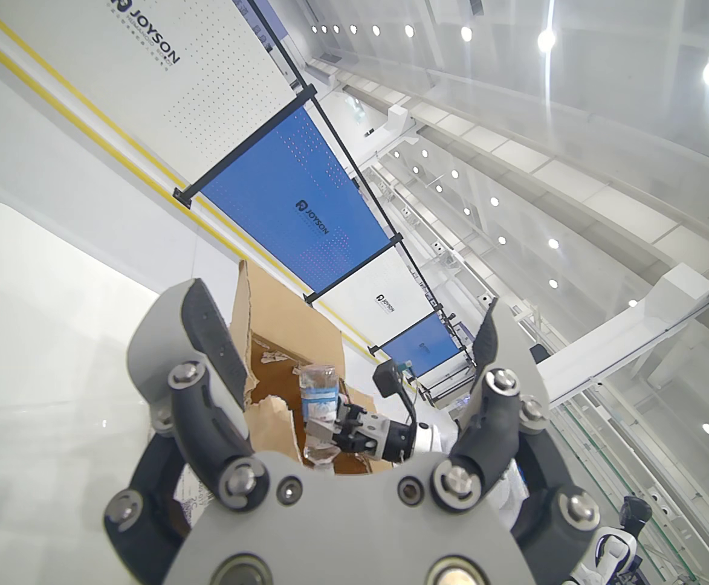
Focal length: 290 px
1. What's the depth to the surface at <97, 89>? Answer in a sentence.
It's roughly 4.8 feet from the lens.
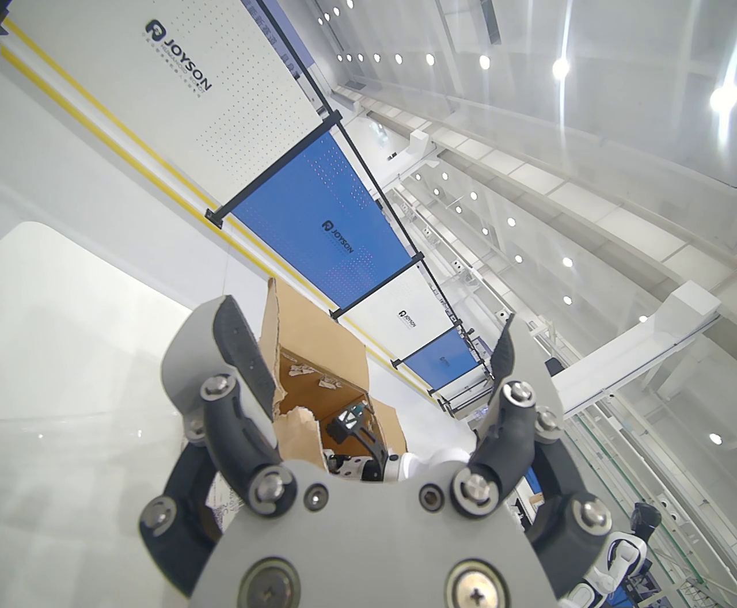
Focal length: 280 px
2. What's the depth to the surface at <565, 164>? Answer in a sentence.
It's roughly 25.2 feet from the lens.
